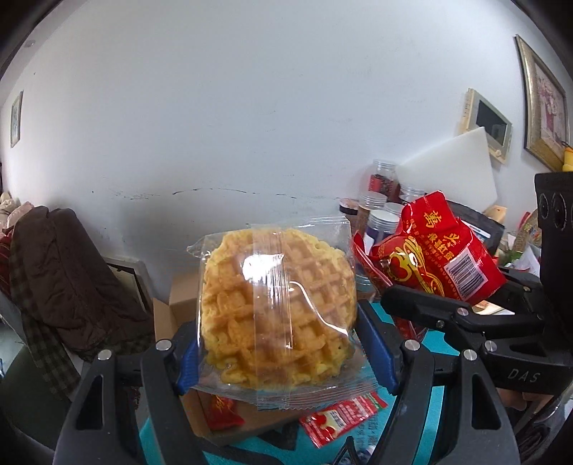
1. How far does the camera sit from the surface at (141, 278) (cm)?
74 cm
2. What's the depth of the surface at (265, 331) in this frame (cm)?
8 cm
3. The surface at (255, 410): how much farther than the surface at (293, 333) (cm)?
17 cm
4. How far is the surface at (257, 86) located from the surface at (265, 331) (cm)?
54 cm
